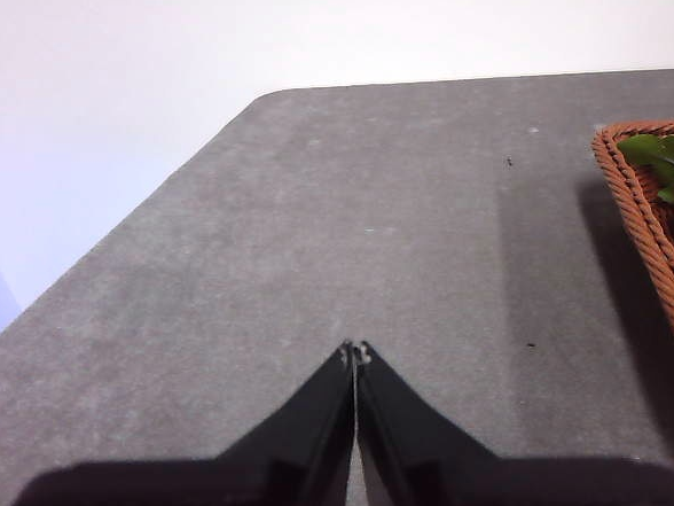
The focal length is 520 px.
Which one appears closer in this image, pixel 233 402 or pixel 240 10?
pixel 233 402

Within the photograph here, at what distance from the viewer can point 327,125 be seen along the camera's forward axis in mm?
653

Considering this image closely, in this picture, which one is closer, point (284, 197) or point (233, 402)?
point (233, 402)

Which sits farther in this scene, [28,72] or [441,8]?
[28,72]

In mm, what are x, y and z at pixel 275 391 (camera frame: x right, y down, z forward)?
(-33, 76, 285)

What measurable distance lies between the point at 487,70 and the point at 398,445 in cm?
72.3

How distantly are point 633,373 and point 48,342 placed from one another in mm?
352

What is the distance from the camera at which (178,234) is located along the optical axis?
45.4 centimetres

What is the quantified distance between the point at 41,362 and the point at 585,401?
0.316 meters

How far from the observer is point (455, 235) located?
394mm

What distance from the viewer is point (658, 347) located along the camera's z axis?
275 millimetres

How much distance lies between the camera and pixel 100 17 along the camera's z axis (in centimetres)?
78.0

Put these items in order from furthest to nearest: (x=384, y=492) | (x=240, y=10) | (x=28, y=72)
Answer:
(x=28, y=72) > (x=240, y=10) > (x=384, y=492)

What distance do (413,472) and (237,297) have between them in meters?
0.306

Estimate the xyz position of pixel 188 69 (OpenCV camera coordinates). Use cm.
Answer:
(-22.3, -27.6, 79.6)

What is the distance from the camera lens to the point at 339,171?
0.526 metres

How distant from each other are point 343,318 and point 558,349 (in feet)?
0.418

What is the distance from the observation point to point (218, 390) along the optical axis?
292 mm

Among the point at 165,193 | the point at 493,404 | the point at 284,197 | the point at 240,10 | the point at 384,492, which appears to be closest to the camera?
the point at 384,492

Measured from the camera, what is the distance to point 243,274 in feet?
1.270

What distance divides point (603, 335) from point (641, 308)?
0.035 meters

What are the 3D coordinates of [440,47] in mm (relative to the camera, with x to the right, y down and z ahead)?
(143, -282, 714)

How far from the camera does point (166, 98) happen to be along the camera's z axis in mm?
820
